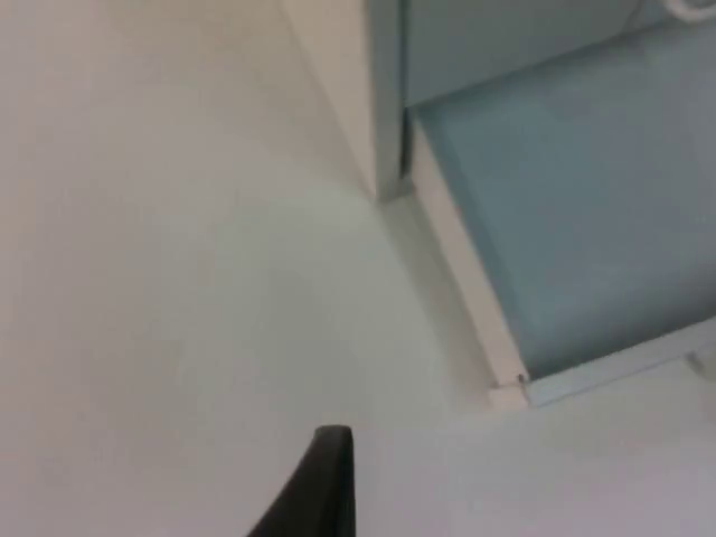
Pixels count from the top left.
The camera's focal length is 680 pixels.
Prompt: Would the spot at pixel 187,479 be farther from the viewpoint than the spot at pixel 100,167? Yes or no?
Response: no

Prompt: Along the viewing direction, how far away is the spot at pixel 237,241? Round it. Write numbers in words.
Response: seventeen inches

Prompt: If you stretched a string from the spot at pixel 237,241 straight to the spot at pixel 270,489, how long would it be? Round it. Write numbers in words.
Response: six inches

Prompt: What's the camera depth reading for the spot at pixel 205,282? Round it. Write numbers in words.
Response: sixteen inches

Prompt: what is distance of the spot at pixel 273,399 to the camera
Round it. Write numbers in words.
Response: fifteen inches

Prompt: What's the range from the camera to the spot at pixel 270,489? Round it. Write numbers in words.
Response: fifteen inches

